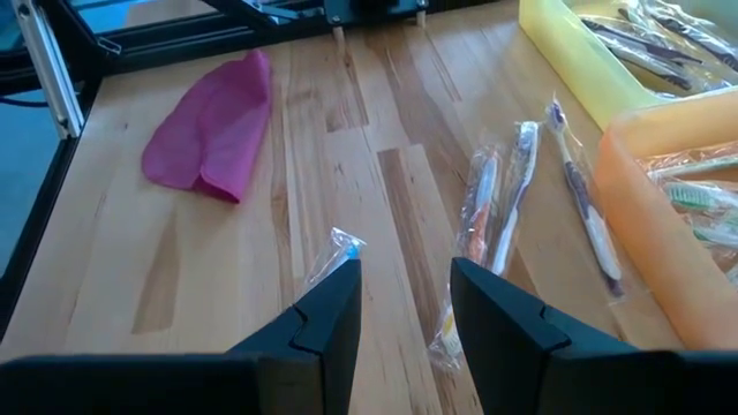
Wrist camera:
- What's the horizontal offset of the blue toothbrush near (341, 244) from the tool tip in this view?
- Left 3.9 centimetres
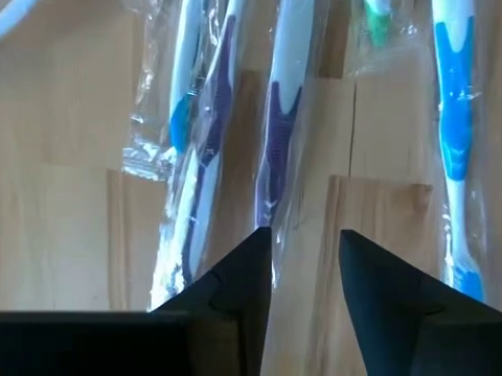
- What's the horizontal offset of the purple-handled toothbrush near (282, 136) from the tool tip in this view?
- Left 0.7 centimetres
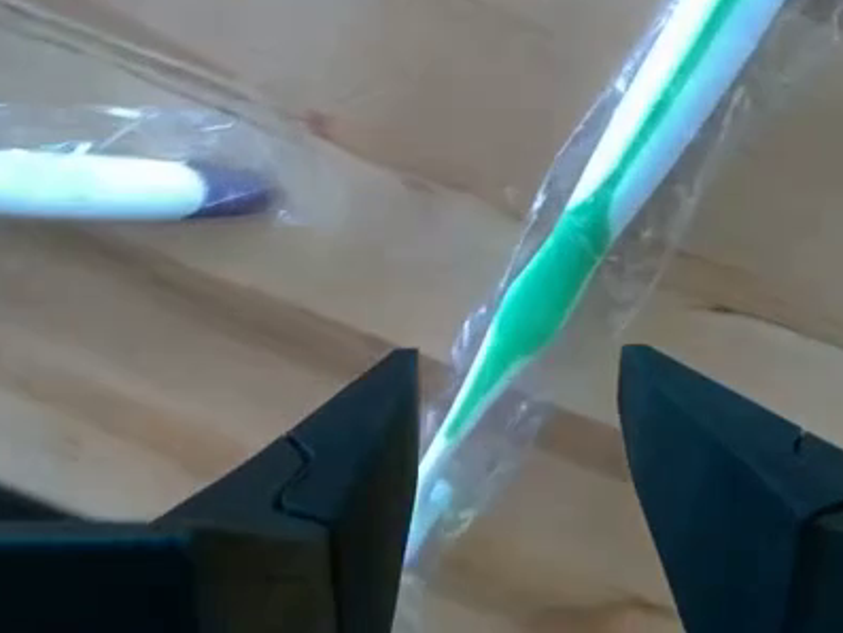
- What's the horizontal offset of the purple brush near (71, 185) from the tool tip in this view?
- Left 9.1 centimetres
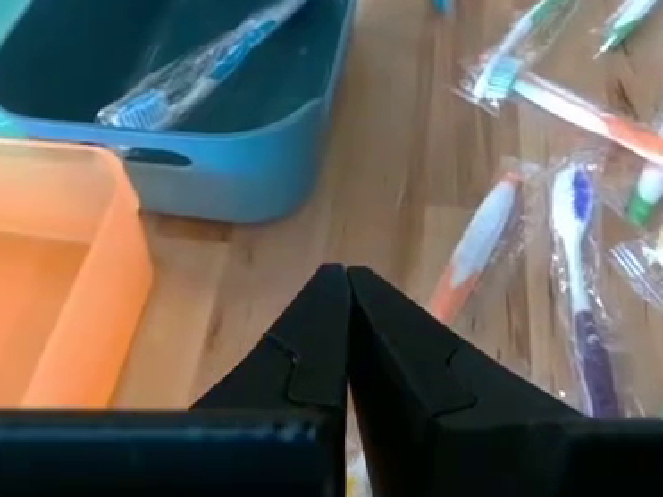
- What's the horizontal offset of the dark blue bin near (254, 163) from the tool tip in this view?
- Left 2.5 centimetres
